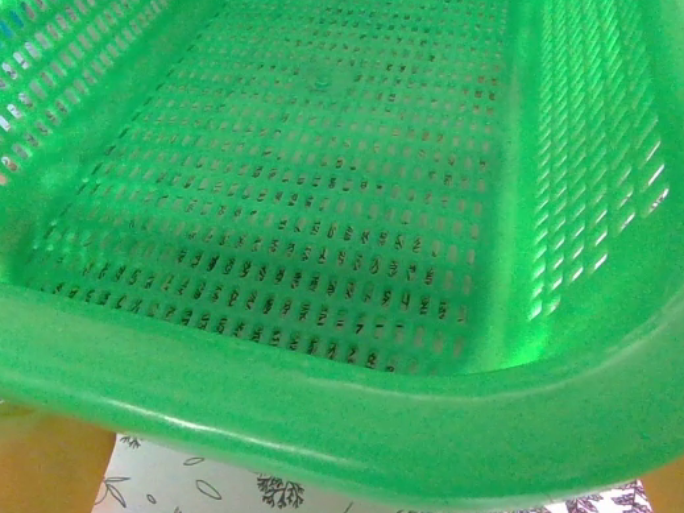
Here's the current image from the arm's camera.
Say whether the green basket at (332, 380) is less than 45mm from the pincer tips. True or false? True.
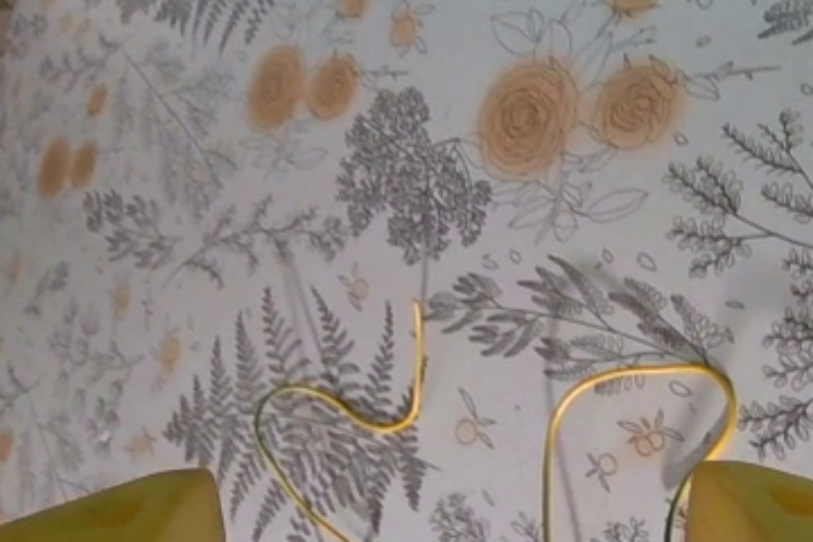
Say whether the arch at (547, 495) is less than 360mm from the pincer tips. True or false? True.
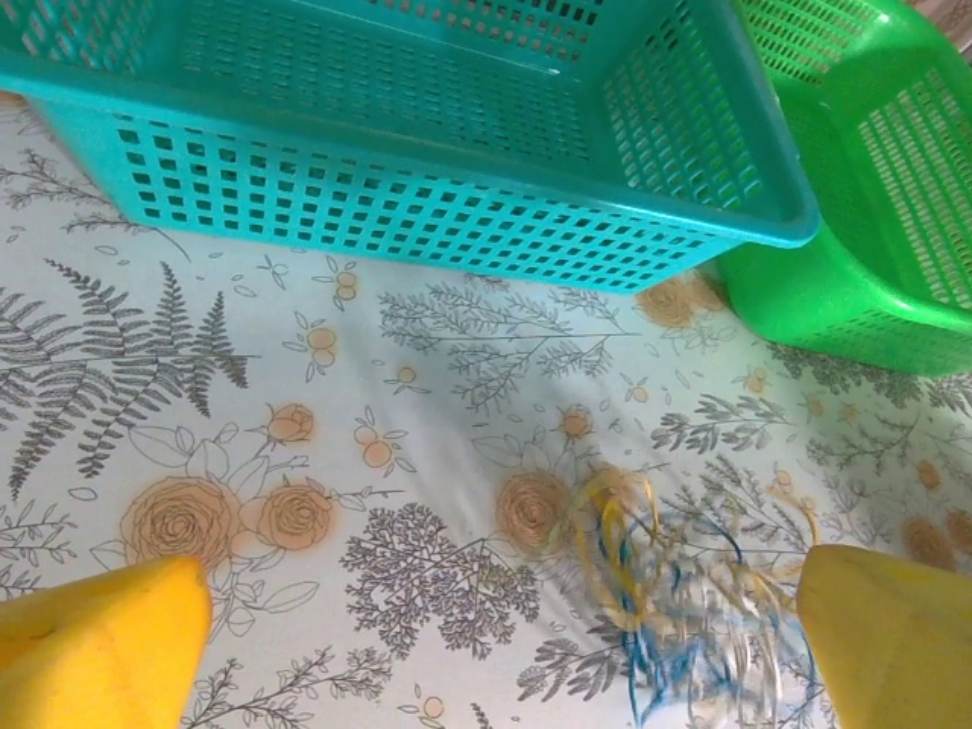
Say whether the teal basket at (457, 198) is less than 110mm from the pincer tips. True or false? False.
